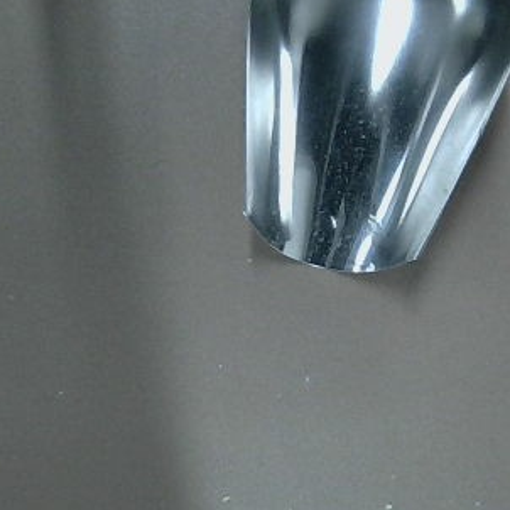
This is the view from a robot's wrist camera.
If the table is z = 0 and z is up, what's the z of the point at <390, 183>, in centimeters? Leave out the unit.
1.8

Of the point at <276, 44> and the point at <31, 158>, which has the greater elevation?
point at <276, 44>

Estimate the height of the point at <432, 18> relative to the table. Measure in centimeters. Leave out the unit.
2.6

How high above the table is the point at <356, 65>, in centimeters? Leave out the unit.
2.4

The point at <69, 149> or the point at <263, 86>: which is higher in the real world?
point at <263, 86>

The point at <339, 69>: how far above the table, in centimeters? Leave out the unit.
2.4

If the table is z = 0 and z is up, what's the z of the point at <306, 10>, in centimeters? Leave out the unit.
2.6

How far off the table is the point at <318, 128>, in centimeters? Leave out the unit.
2.1

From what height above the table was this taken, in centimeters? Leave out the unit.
32.1

